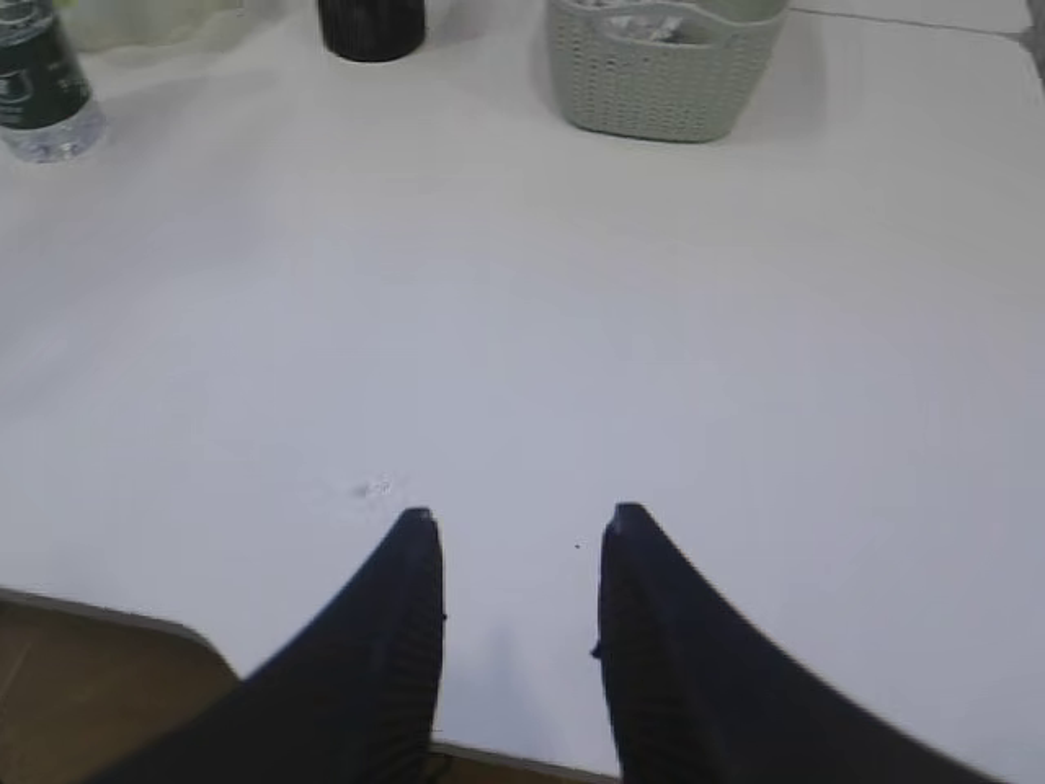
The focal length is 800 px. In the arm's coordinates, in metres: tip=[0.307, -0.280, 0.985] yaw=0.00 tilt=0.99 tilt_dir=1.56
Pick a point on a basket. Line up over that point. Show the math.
Basket: at (670, 90)
Spot straight below the gripper: (496, 738)
Offset right in the picture ≈ 0.107 m
Offset up in the picture ≈ 0.366 m
Picture right, in the arm's axes = (cos(yaw), sin(yaw)) = (cos(0.00), sin(0.00)) = (1.000, 0.000)
Picture up, in the arm's axes = (-sin(yaw), cos(yaw)) = (0.000, 1.000)
Move = offset right · picture right + offset up · picture up = 0.107 · (1.000, 0.000) + 0.366 · (0.000, 1.000) = (0.107, 0.366) m
Goal = tip + move = (0.307, -0.280) + (0.107, 0.366) = (0.414, 0.086) m
Length of the move = √(0.107² + 0.366²) = 0.381 m
Lined up already (within 0.02 m)? 0.381 ≥ 0.02, so no
